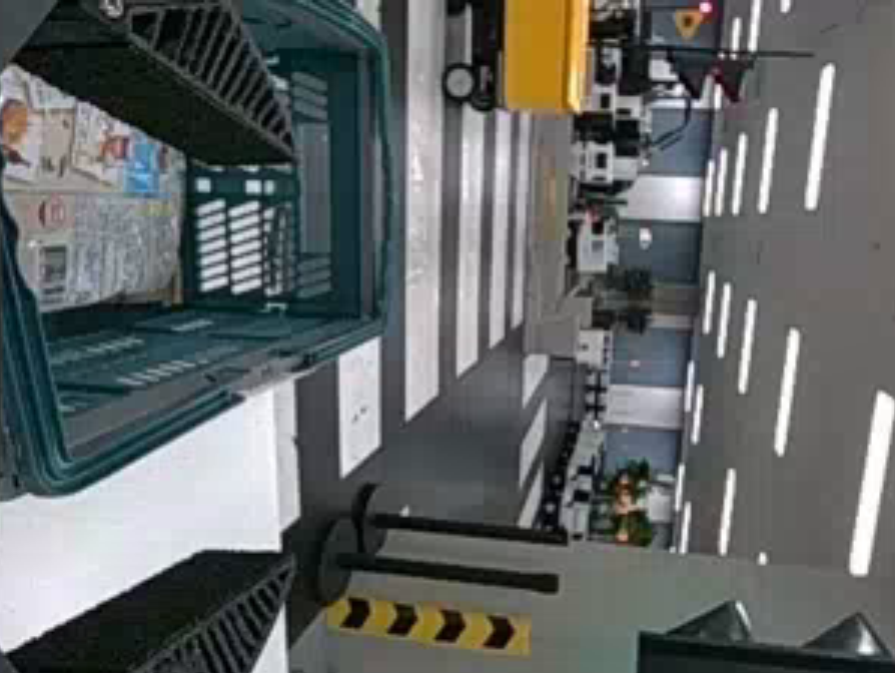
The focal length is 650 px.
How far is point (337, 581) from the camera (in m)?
2.498
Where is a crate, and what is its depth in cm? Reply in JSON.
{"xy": [121, 380], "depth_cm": 29.4}
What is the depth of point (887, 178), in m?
4.254
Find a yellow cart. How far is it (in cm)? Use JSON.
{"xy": [524, 73], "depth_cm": 338.0}
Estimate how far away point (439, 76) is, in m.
3.359
